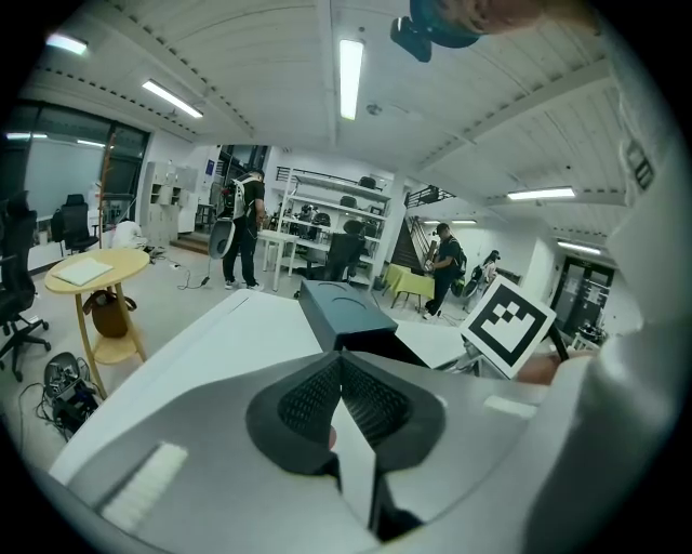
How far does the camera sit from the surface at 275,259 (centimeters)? 319 cm
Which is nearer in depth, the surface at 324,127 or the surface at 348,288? the surface at 348,288
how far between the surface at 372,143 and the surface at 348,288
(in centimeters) 346 cm
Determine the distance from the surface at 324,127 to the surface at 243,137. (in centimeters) 198 cm
